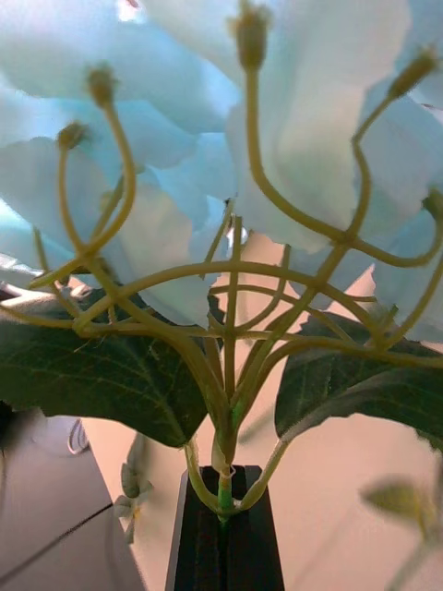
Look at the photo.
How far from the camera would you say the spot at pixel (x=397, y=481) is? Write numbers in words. thirty-three centimetres
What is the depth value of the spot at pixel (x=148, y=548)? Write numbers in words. forty-six centimetres
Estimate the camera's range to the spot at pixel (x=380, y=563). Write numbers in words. thirty-one centimetres
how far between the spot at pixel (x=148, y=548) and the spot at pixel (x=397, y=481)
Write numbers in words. thirty-two centimetres
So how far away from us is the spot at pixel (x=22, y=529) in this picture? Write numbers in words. one hundred seventy-eight centimetres
